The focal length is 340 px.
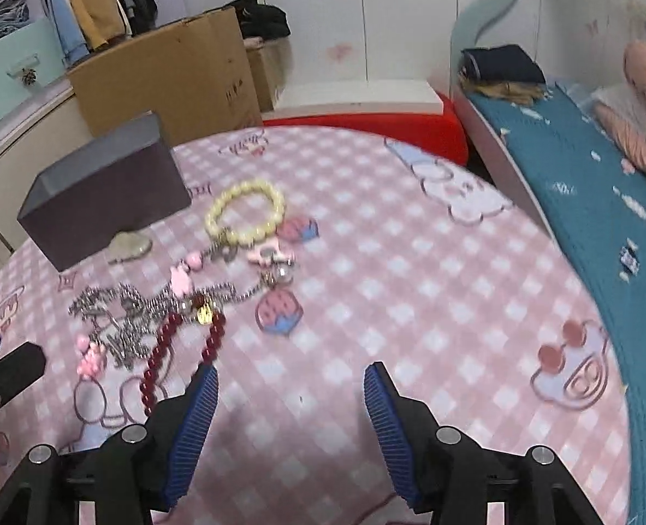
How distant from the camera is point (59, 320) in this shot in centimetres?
19.7

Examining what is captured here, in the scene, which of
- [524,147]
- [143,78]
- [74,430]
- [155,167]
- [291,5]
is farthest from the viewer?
[291,5]

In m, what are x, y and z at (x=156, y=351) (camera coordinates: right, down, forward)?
(-0.095, 0.050, 0.172)

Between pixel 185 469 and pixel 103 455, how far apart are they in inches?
0.87

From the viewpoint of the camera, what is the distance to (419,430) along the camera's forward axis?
7.9 centimetres

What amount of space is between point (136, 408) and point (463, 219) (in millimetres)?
241

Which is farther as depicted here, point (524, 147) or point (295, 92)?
point (295, 92)

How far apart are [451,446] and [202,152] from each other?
0.350 meters

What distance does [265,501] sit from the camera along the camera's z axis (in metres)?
0.118

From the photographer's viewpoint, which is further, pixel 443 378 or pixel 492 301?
pixel 492 301

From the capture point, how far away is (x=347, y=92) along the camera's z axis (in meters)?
1.232

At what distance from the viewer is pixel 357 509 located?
11.4 cm

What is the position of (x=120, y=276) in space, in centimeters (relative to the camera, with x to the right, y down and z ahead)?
(-15.2, 0.8, 22.2)

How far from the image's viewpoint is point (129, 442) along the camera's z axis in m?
0.063

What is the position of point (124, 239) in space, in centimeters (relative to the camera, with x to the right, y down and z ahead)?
(-16.0, -2.1, 23.9)

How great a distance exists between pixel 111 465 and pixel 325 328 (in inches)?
5.21

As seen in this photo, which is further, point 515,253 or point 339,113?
point 339,113

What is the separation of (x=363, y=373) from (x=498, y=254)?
120mm

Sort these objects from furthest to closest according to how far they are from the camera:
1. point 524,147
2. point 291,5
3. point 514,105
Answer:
point 291,5 → point 514,105 → point 524,147

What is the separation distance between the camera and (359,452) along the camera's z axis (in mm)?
132

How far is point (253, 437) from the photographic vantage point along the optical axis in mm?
140

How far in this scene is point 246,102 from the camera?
953mm

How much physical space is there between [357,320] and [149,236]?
0.182 metres
